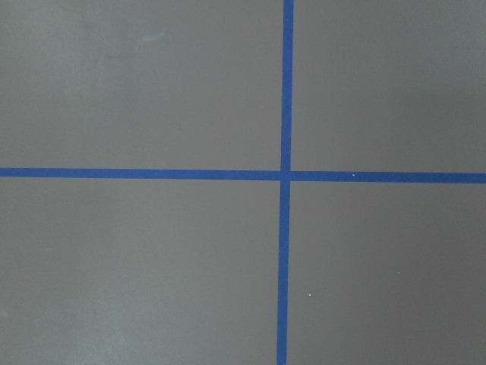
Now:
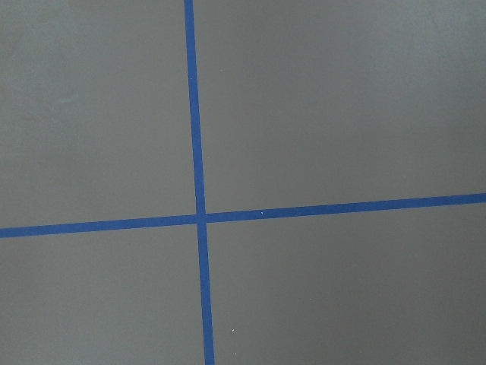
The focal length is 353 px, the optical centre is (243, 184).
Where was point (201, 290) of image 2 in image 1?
[279, 250]
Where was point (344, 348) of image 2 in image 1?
[429, 328]
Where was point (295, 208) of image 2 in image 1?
[392, 173]
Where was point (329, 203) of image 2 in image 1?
[432, 171]
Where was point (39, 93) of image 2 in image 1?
[124, 29]
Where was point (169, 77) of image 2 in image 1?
[262, 16]
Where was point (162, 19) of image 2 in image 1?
out of view
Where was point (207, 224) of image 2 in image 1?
[291, 182]
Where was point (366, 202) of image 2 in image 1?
[476, 174]
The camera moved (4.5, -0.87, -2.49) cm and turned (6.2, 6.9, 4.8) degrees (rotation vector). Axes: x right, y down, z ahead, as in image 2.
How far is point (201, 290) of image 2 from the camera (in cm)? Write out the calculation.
Same point in image 1: (279, 250)
Lens distortion: small
Corrected for the turn = (279, 250) rotated by (-6.2, -6.9, -4.8) degrees = (244, 288)
Disparity in x = 244 − 201 = 43 px
Pixels from centre = 244 − 243 = 1 px
Depth = (focal length × move right − pixels from centre × move ahead) ÷ disparity = (353 × 4.5 − 1 × (-2.49)) ÷ 43 = (1588.5 − (-2.49)) ÷ 43 = 1590.99 ÷ 43 = 37.0 cm
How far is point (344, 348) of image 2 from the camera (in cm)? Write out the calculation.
Same point in image 1: (429, 328)
Lens distortion: small
Corrected for the turn = (429, 328) rotated by (-6.2, -6.9, -4.8) degrees = (398, 350)
Disparity in x = 398 − 344 = 54 px
Pixels from centre = 398 − 243 = 155 px
Depth = (focal length × move right − pixels from centre × move ahead) ÷ disparity = (353 × 4.5 − 155 × (-2.49)) ÷ 54 = (1588.5 − (-385.95)) ÷ 54 = 1974.45 ÷ 54 = 36.6 cm
